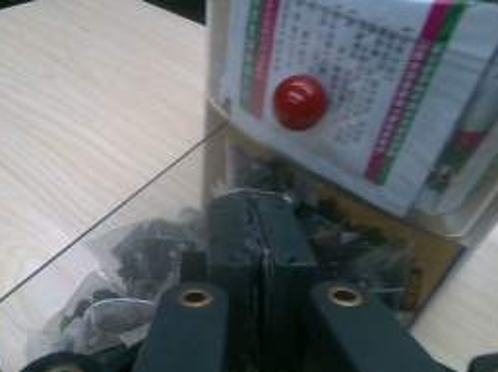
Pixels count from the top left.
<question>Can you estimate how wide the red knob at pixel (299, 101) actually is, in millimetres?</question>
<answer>17 millimetres</answer>
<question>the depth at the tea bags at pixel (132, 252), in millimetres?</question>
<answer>187 millimetres</answer>
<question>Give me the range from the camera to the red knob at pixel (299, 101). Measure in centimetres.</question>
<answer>12.7 centimetres</answer>
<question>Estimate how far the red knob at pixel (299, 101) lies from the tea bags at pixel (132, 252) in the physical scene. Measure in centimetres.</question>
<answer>10.0 centimetres</answer>
